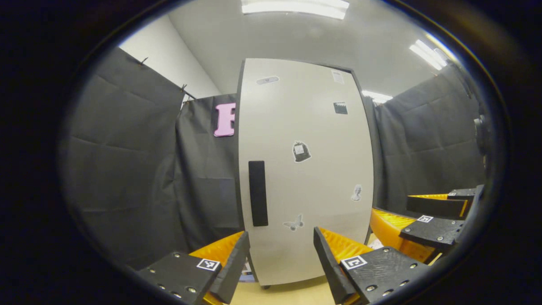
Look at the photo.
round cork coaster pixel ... Round cork coaster not visible
depth of the cabinet door seen at (312, 180) ... 327 mm
